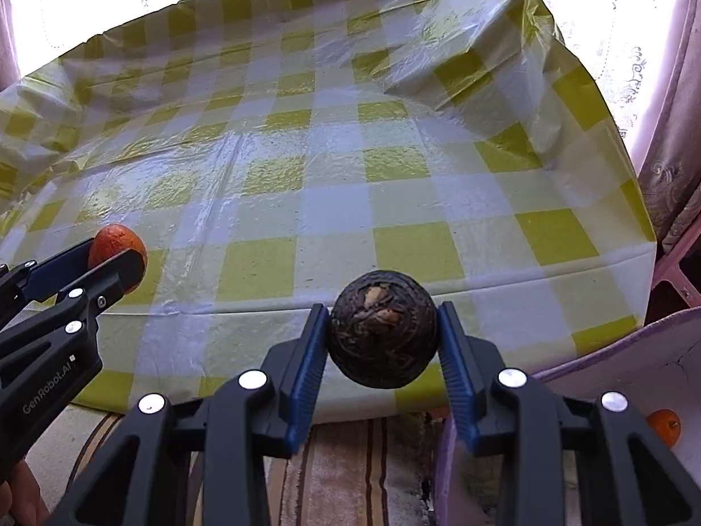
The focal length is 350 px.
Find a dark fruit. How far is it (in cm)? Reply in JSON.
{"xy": [384, 337], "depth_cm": 10.3}
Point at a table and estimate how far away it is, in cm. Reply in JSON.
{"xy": [328, 172], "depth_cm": 31.2}
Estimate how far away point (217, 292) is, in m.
0.221
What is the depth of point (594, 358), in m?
0.172
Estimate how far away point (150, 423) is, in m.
0.055
